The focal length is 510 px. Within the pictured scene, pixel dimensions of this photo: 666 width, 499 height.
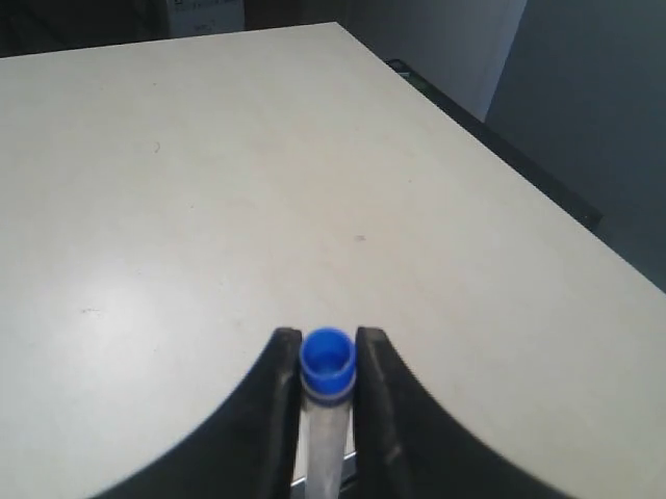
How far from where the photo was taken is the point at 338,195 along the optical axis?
0.46 metres

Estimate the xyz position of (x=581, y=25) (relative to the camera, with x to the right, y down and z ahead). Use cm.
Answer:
(36.5, -29.7, 75.7)

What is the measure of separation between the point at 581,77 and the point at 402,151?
427 millimetres

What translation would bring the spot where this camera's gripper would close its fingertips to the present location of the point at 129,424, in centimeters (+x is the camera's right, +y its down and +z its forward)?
(-11.2, 7.8, 16.8)

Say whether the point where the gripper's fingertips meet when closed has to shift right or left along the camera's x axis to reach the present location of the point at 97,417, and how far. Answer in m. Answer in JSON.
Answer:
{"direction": "left", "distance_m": 0.130}

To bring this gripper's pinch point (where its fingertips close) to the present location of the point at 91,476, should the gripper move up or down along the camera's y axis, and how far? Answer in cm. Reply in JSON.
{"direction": "down", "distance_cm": 9.6}

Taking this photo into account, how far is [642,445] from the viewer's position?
1.030 feet

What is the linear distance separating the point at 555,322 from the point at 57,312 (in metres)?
0.34

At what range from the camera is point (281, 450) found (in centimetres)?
7.3

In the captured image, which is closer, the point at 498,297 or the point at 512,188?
the point at 498,297

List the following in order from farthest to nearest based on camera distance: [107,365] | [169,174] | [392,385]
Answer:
1. [169,174]
2. [107,365]
3. [392,385]

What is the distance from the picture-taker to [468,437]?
7.6 cm

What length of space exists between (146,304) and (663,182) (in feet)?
2.24

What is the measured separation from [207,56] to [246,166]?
223 millimetres

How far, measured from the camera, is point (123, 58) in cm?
59.2

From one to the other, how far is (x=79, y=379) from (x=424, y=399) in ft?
0.92

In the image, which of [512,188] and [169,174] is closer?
[169,174]

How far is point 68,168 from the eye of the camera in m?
0.44

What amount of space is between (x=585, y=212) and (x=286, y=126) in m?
0.52

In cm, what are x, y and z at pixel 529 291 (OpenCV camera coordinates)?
(15.2, 4.9, 39.6)

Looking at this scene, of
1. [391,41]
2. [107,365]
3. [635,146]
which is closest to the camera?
[107,365]

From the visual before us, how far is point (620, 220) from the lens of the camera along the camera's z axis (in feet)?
2.54

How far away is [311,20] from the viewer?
61.74 inches

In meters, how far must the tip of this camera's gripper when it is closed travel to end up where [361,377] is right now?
0.02

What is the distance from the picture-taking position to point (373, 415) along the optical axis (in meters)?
0.09

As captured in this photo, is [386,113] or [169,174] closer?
[169,174]

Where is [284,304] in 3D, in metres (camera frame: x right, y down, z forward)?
(-0.033, 0.054, 0.361)
